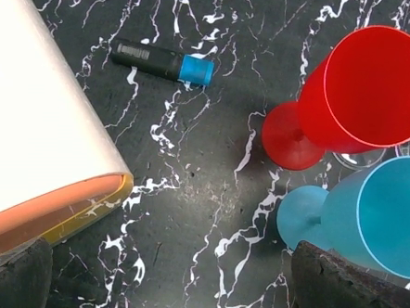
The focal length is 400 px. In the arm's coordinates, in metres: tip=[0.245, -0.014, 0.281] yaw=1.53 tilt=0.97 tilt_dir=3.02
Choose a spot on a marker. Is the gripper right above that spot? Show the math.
Marker: pixel (161, 63)
Spot straight below the gripper: (146, 241)
Error right in the image ~ 0.015 m
Error up in the image ~ 0.182 m
Image right, in the arm's axes = (cos(yaw), sin(yaw)) = (cos(1.53), sin(1.53)) = (0.041, 0.999)
Image up, in the arm's axes = (-sin(yaw), cos(yaw)) = (-0.999, 0.041)
Move = error right * image right + error up * image up = 0.015 * (0.041, 0.999) + 0.182 * (-0.999, 0.041) = (-0.181, 0.022) m
Target = tip + move = (0.245, -0.014) + (-0.181, 0.022) = (0.064, 0.008) m
Distance to move = sqrt((-0.181)**2 + 0.022**2) = 0.182 m
Lined up (within 0.02 m)? 0.182 >= 0.02, so no
